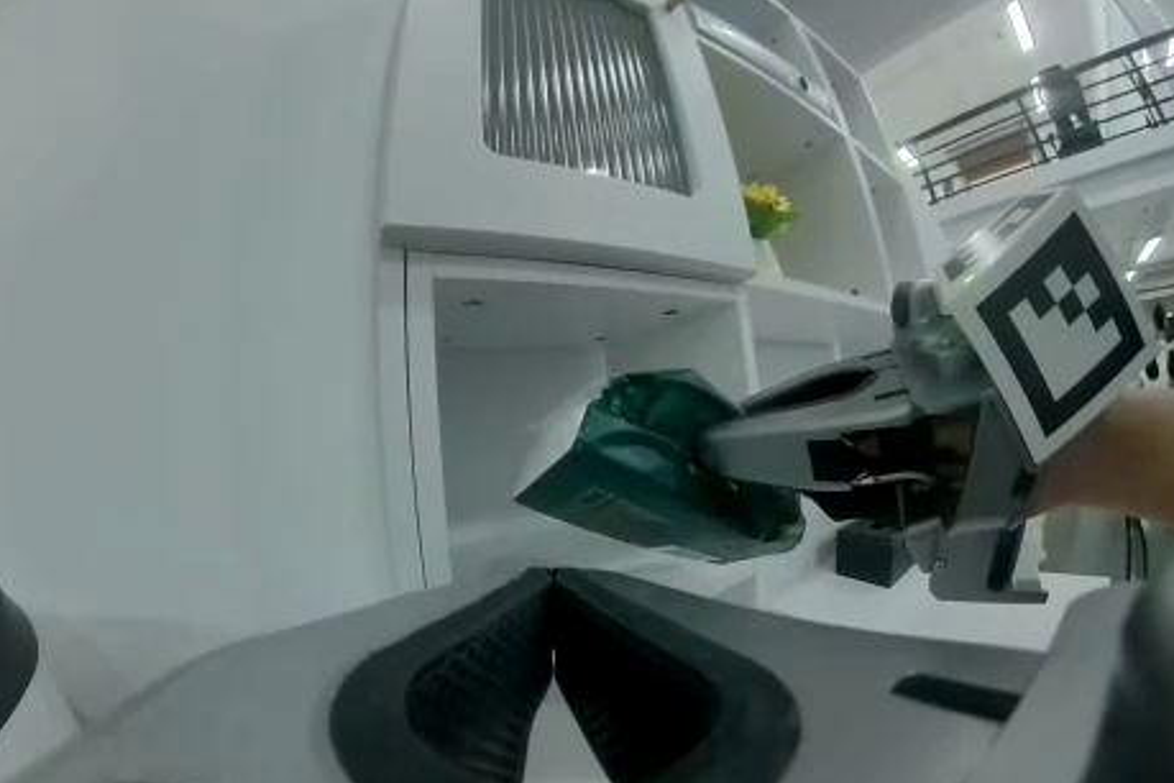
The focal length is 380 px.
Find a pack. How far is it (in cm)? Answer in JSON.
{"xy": [650, 474], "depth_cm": 17.4}
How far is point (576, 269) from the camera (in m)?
0.253
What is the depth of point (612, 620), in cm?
7.8
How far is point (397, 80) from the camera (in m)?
0.199
